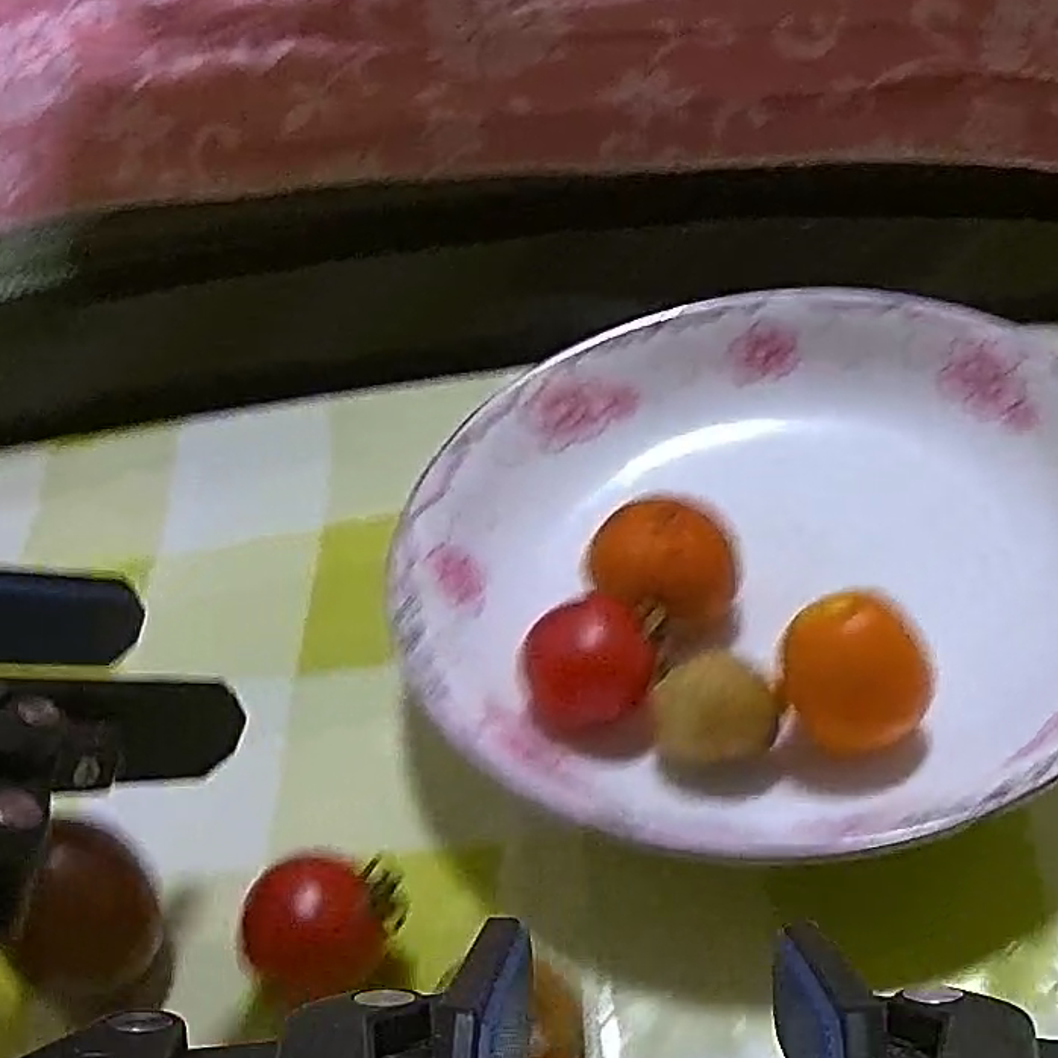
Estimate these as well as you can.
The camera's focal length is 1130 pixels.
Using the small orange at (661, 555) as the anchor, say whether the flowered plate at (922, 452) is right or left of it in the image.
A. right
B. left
A.
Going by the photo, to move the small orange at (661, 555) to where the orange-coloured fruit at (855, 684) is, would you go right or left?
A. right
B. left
A.
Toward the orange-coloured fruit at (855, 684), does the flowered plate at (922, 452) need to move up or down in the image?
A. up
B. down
B.
